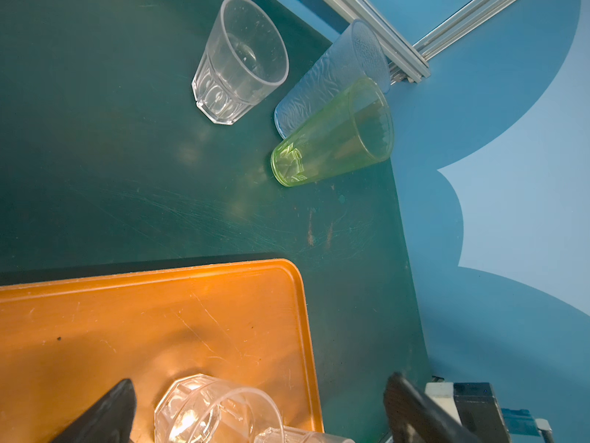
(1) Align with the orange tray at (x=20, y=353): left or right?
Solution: left
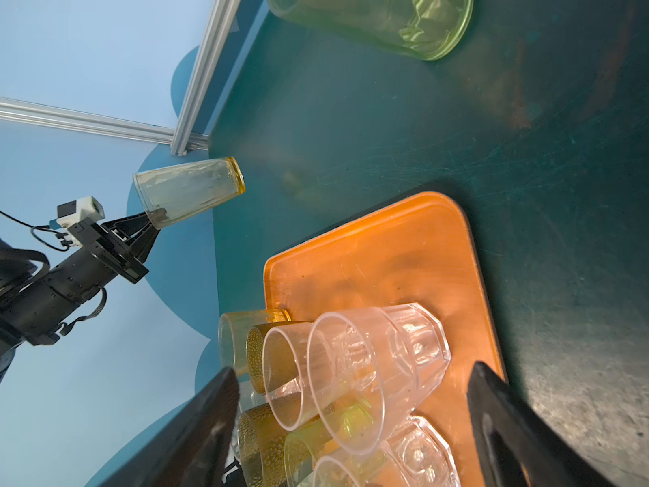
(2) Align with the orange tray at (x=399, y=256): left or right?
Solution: right
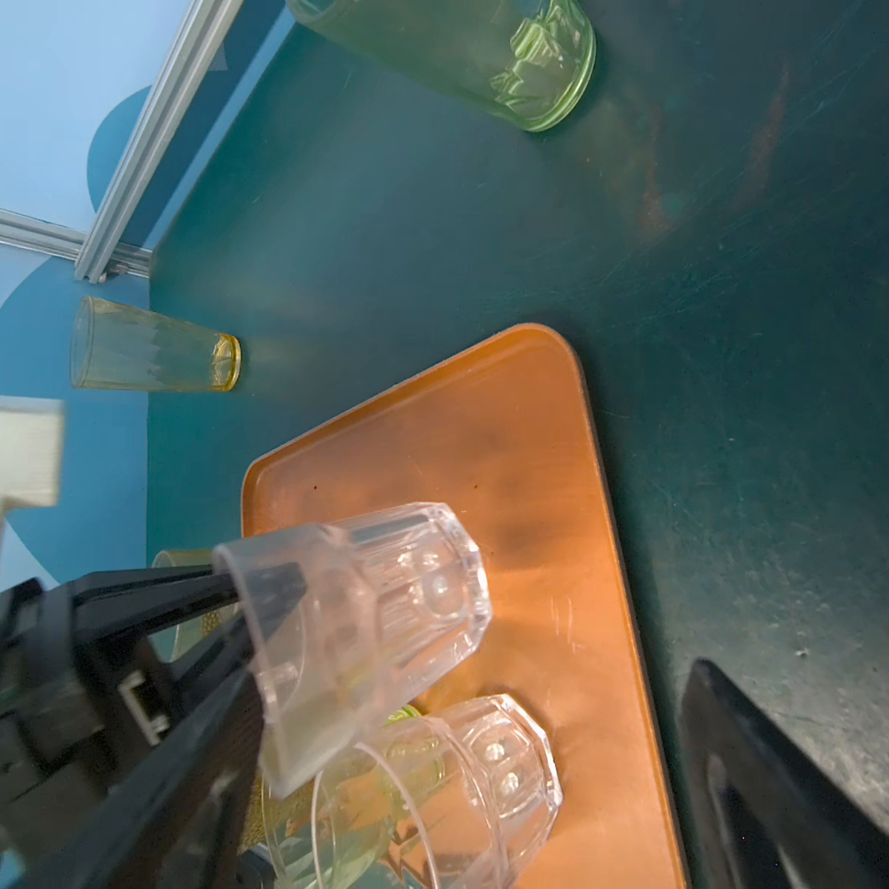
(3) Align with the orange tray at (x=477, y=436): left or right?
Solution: right
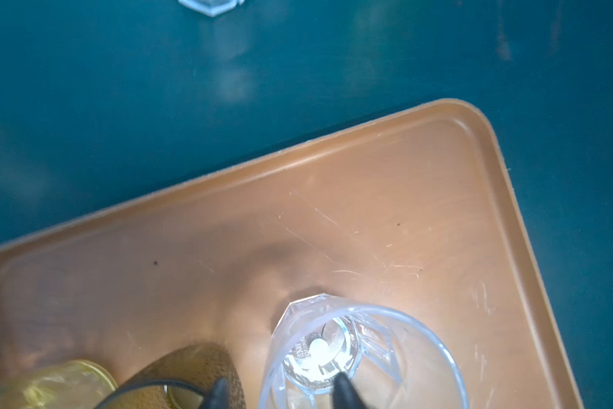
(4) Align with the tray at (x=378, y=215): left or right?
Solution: right
